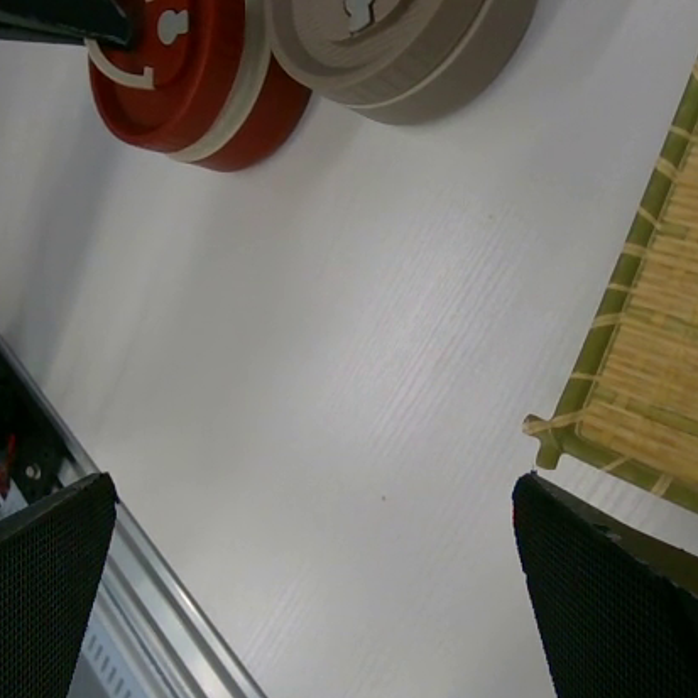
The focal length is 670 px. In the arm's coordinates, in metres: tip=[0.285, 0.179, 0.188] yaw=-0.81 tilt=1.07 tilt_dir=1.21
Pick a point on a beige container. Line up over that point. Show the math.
Beige container: at (403, 51)
Spot straight below the gripper: (541, 457)
Gap right in the picture ≈ -0.043 m
Gap up in the picture ≈ 0.165 m
Picture right, in the arm's axes = (cos(yaw), sin(yaw)) = (cos(-0.81), sin(-0.81)) = (0.689, -0.724)
Picture up, in the arm's axes = (-sin(yaw), cos(yaw)) = (0.724, 0.689)
Move = gap right × picture right + gap up × picture up = -0.043 × (0.689, -0.724) + 0.165 × (0.724, 0.689) = (0.090, 0.145) m
Goal = tip + move = (0.285, 0.179) + (0.090, 0.145) = (0.375, 0.324) m
Length of the move = √(0.090² + 0.145²) = 0.171 m
Lined up already (within 0.02 m)? 0.171 ≥ 0.02, so no
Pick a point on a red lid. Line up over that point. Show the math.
Red lid: at (163, 119)
Spot straight below the gripper: (541, 457)
Gap right in the picture ≈ -0.190 m
Gap up in the picture ≈ 0.176 m
Picture right, in the arm's axes = (cos(yaw), sin(yaw)) = (cos(-0.81), sin(-0.81)) = (0.689, -0.724)
Picture up, in the arm's axes = (-sin(yaw), cos(yaw)) = (0.724, 0.689)
Move = gap right × picture right + gap up × picture up = -0.190 × (0.689, -0.724) + 0.176 × (0.724, 0.689) = (-0.003, 0.259) m
Goal = tip + move = (0.285, 0.179) + (-0.003, 0.259) = (0.282, 0.438) m
Length of the move = √((-0.003)² + 0.259²) = 0.259 m
Lined up already (within 0.02 m)? 0.259 ≥ 0.02, so no
